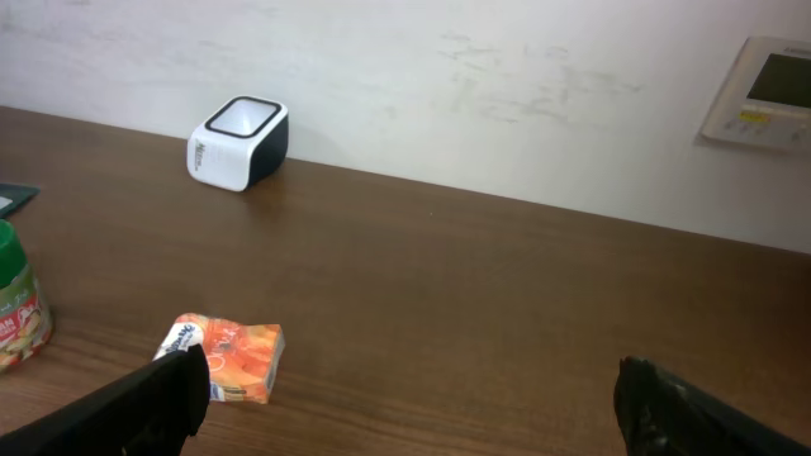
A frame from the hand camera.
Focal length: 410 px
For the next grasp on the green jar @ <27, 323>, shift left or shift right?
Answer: left
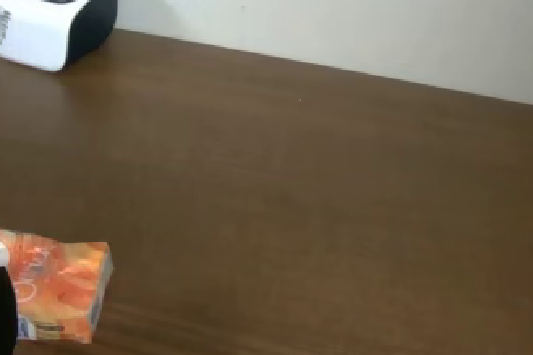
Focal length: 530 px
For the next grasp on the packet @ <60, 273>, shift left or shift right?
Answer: left
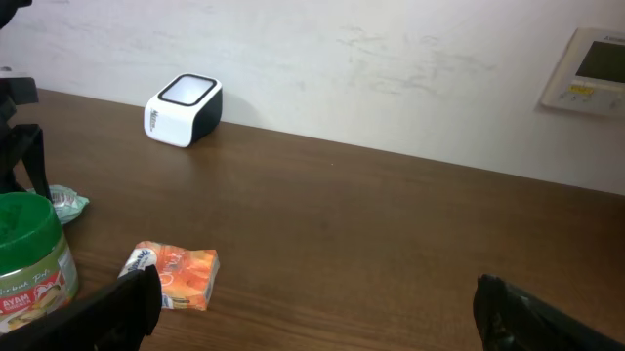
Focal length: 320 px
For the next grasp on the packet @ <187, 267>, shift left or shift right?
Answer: left
